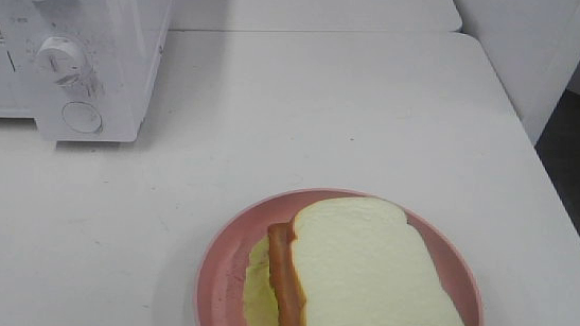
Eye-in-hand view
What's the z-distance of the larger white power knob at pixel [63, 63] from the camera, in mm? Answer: Approximately 438 mm
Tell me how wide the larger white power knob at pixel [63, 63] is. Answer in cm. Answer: Approximately 3.9 cm
